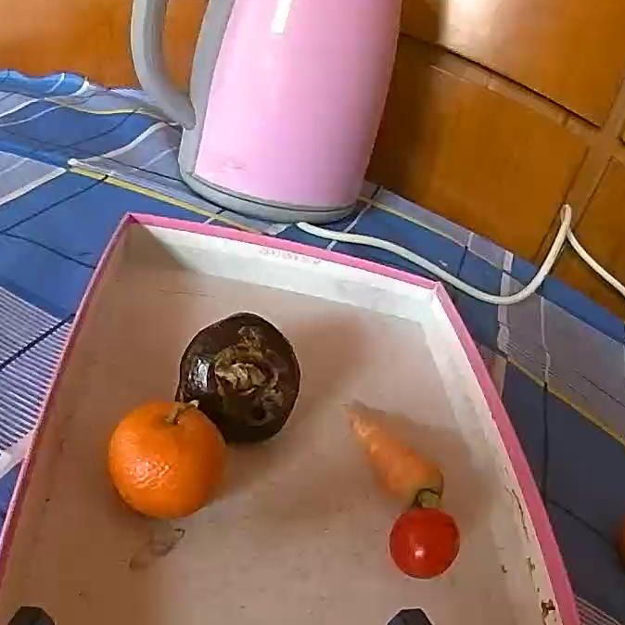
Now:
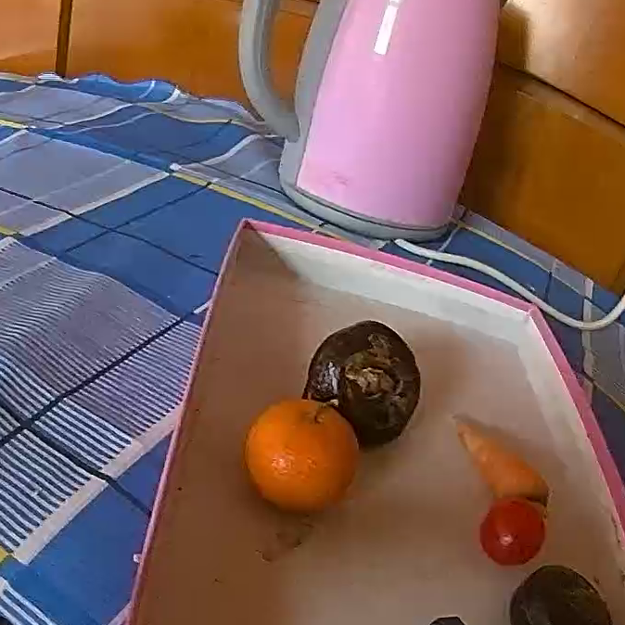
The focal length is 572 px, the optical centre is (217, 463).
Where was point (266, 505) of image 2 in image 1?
[132, 513]
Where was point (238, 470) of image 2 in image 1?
[105, 477]
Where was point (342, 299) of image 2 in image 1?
[232, 289]
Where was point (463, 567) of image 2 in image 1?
[349, 564]
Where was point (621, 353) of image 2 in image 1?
[541, 326]
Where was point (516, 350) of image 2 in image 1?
[420, 329]
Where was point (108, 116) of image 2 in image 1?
[13, 113]
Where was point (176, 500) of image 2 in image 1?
[42, 512]
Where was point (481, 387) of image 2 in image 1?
[378, 371]
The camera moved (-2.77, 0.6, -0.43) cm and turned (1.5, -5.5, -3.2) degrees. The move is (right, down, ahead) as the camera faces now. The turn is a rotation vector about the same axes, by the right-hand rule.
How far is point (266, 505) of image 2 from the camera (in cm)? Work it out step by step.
Match in image 1: (132, 513)
Lens distortion: small
Corrected for the turn = (132, 513) rotated by (-1.5, 5.5, 3.2) degrees = (184, 524)
Disparity in x = 184 − 266 = -82 px
Pixels from centre = 184 − 217 = -33 px
Depth = (focal length × move right − pixels from centre × move ahead) / disparity = (572 × (-2.77) − (-33) × (-0.43)) / (-82) = (-1584.44 − 14.19) / (-82) = -1598.63 / (-82) = 19.5 cm
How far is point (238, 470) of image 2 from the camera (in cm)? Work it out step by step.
Match in image 1: (105, 477)
Lens distortion: small
Corrected for the turn = (105, 477) rotated by (-1.5, 5.5, 3.2) degrees = (160, 487)
Disparity in x = 160 − 238 = -78 px
Pixels from centre = 160 − 217 = -57 px
Depth = (focal length × move right − pixels from centre × move ahead) / disparity = (572 × (-2.77) − (-57) × (-0.43)) / (-78) = (-1584.44 − 24.51) / (-78) = -1608.95 / (-78) = 20.6 cm
